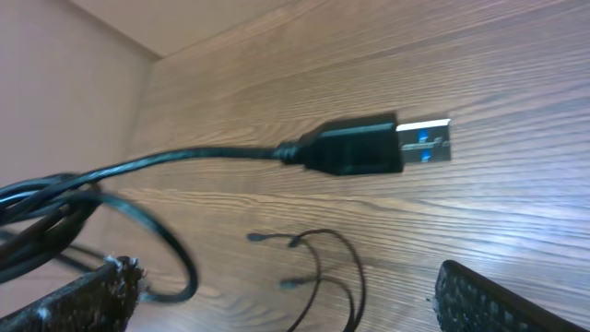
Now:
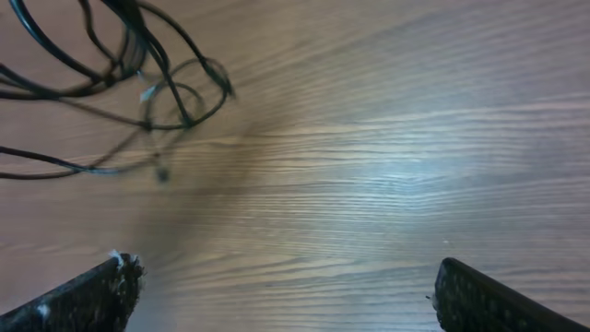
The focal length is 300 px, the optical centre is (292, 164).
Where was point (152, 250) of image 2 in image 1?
[279, 310]
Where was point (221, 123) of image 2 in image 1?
[376, 180]
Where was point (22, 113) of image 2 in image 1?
[167, 143]
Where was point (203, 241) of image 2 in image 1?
[342, 316]
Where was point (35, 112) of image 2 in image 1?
[178, 143]
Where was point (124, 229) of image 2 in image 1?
[250, 278]
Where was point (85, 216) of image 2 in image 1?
[211, 254]
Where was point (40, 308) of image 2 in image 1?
on the gripper
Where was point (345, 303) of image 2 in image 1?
out of view
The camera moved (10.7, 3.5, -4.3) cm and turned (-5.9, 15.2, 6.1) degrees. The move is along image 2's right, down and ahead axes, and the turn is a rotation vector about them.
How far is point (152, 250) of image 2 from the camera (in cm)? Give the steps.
In image 1: (279, 310)
Lens distortion: small
With the camera's turn undone = (279, 310) rotated by (5.9, -15.2, -6.1) degrees = (213, 283)
Parallax in x = 213 - 152 = 61 px
Pixels from centre = 213 - 292 = -79 px
Depth = (focal length * move right - pixels from centre * move ahead) / parallax = (300 * 10.7 - (-79) * (-4.3)) / 61 = (3210 - 339.7) / 61 = 2870.3 / 61 = 47.1 cm
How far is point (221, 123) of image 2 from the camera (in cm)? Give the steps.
In image 1: (376, 180)
Lens distortion: small
With the camera's turn undone = (376, 180) rotated by (5.9, -15.2, -6.1) degrees = (294, 144)
Parallax in x = 294 - 221 = 73 px
Pixels from centre = 294 - 292 = 2 px
Depth = (focal length * move right - pixels from centre * move ahead) / parallax = (300 * 10.7 - 2 * (-4.3)) / 73 = (3210 - (-8.6)) / 73 = 3218.6 / 73 = 44.1 cm
